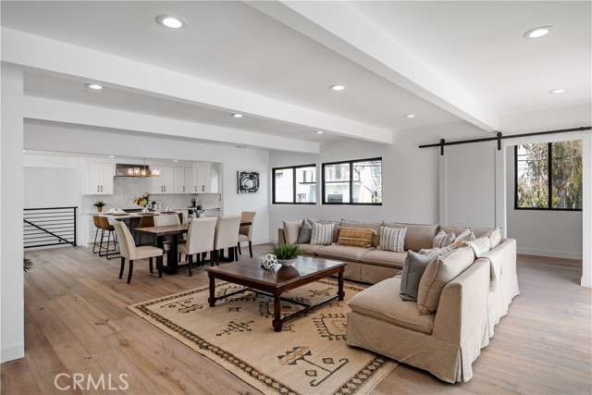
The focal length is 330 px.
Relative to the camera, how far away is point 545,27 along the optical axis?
244cm

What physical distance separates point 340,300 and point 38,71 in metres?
3.60

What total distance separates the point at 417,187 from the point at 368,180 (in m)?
1.14

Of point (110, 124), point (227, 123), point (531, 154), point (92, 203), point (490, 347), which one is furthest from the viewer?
point (92, 203)

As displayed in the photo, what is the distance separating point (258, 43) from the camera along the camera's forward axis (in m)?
2.60

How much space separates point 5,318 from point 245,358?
73.2 inches

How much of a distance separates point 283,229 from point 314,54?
3.35 m

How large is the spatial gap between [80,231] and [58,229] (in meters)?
0.90

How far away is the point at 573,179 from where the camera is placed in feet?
20.7

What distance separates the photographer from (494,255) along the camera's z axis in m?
2.94

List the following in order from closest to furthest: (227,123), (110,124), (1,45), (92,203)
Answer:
1. (1,45)
2. (110,124)
3. (227,123)
4. (92,203)

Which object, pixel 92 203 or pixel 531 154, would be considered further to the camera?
pixel 92 203

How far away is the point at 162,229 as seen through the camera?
5367 millimetres

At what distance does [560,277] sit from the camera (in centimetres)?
486

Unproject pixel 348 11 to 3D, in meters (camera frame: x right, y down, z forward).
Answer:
(0.34, -1.20, 2.12)

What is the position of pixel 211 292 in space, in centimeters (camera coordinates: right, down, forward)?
(-96, 108, 373)

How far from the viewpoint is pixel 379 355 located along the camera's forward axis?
8.54ft

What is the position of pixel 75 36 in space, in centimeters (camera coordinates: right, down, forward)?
(-166, -121, 247)

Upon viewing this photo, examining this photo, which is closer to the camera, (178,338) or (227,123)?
(178,338)

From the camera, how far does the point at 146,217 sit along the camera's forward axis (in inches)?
263

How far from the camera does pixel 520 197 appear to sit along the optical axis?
6922 mm

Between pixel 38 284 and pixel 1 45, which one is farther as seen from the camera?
pixel 38 284

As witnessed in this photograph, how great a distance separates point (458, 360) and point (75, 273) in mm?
5639
